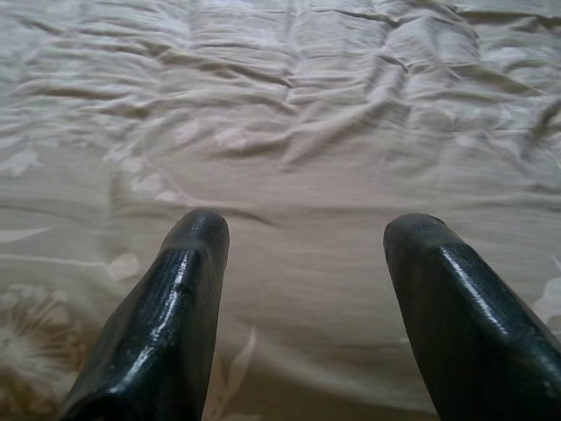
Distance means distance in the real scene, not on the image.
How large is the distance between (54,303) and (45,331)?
0.02 m

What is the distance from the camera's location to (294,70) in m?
0.43

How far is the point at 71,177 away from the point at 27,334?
0.411ft

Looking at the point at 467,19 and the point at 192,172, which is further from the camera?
the point at 467,19

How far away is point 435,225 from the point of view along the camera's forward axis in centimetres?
8.6

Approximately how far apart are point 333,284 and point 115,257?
0.16m

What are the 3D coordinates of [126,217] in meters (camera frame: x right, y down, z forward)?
(-0.118, 0.006, 0.269)

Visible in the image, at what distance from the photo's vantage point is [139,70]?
1.293 feet

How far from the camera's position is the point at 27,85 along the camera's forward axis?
1.166 feet

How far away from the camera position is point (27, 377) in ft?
0.72

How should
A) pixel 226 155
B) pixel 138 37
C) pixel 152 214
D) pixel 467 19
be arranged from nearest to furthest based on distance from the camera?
pixel 152 214 → pixel 226 155 → pixel 138 37 → pixel 467 19

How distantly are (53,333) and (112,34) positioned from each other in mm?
371

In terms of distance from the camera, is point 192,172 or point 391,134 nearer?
point 192,172

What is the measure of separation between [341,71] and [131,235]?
32.1 centimetres

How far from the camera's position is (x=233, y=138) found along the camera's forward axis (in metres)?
0.34

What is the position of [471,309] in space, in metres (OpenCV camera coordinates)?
(0.033, 0.018, 0.062)

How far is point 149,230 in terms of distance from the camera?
264 mm

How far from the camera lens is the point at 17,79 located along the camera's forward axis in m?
0.36

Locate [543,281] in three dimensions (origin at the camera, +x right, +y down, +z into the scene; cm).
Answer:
(20.3, 5.5, 26.9)

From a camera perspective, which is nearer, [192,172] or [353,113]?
[192,172]

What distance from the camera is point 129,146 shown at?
31.6 cm

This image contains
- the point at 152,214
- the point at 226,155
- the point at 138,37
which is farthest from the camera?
the point at 138,37

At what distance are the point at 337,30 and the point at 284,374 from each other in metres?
0.47
